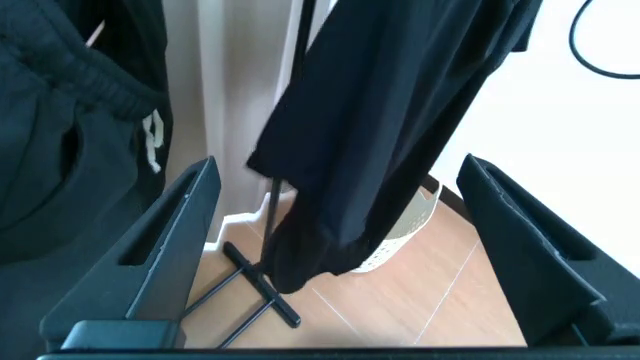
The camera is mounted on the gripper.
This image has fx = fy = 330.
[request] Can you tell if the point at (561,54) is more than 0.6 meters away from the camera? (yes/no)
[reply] yes
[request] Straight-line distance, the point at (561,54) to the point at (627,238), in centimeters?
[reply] 70 centimeters
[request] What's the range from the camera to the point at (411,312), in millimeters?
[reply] 1228 millimeters
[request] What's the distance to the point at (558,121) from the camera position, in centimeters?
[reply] 112 centimeters
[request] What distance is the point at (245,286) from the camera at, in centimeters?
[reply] 117 centimeters
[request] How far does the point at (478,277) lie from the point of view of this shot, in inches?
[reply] 55 inches
